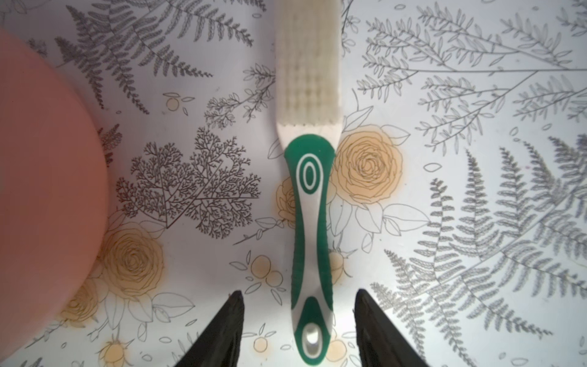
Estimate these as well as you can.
Could you estimate how far the white-bristled brush seen at column 309, row 196 is from the fingertips of the gripper? Tell me briefly. 45 mm.
Right or left: which way to slide the gripper toward the floral cloth seen at column 476, row 222? Tell me briefly. Right for the floral cloth seen at column 476, row 222.
Vertically, in the tool's frame, how far is it from the tool tip's line to the floral cloth seen at column 476, row 222? Tell me briefly. Should be 19 mm up.
How far off is the floral cloth seen at column 476, row 222 from whoever took this picture? Tell me briefly. Roughly 112 mm.
